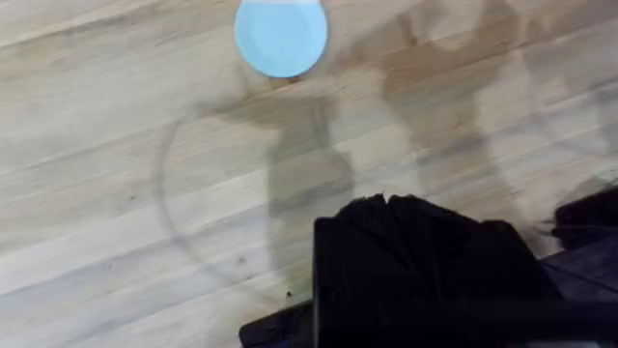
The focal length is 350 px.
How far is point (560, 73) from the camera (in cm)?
50.1
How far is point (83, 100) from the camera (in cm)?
42.7
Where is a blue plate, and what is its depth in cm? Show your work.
Location: (281, 36)
Edges: (236, 37), (326, 41)
Size in pixels = √((326 − 236)² + (41 − 37)²) = 90 px
Physical size ≈ 11.3 cm
Distance = focal length × physical size ÷ size in pixels = 350 × 11.3 ÷ 90 = 43.9 cm
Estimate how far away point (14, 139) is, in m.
0.422
